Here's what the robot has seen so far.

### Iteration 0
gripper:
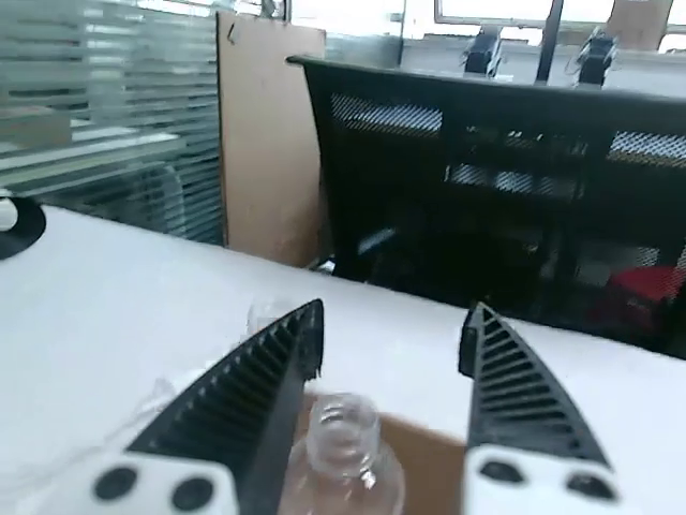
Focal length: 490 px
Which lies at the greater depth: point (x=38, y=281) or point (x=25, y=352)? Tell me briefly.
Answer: Point (x=38, y=281) is further.
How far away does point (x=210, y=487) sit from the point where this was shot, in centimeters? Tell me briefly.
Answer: It's 7.4 cm away.
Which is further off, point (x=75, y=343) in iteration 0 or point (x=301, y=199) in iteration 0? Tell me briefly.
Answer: Point (x=301, y=199) in iteration 0, by depth.

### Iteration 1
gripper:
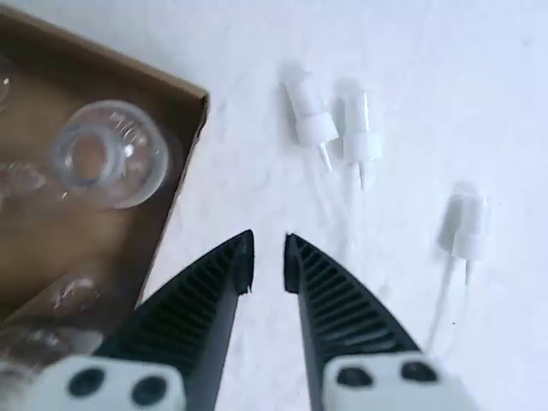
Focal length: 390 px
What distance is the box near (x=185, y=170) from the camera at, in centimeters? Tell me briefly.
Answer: It's 22.0 cm away.

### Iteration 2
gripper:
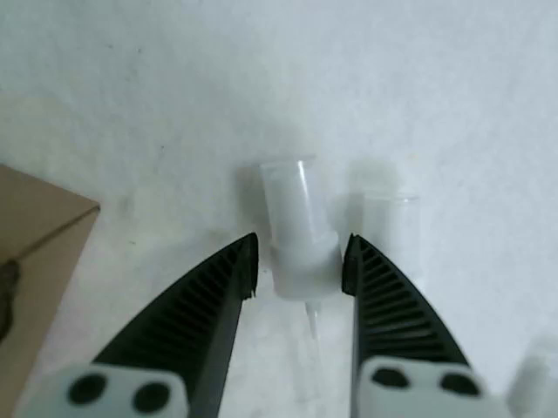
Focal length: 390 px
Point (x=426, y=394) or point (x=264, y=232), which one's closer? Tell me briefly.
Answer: point (x=426, y=394)
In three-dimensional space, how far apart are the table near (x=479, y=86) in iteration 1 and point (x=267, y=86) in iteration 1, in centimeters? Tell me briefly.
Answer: roughly 14.7 cm
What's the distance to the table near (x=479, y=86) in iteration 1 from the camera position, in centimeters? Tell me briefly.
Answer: It's about 26.9 cm away.
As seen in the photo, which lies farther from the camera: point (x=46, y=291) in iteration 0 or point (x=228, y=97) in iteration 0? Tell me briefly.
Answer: point (x=228, y=97) in iteration 0
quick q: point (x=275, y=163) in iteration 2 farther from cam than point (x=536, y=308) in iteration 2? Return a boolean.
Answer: false
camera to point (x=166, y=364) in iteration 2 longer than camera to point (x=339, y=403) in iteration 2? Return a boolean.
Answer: false
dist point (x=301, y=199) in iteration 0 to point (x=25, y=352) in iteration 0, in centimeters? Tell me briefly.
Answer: Straight line: 83.1 cm.
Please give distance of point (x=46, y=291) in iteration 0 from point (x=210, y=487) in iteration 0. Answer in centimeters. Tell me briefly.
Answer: I'd say 43.7 cm.
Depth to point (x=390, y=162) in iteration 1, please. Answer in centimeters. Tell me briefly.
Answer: Its depth is about 26.2 cm.
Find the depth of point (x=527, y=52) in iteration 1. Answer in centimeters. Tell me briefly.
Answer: The depth is 27.3 cm.
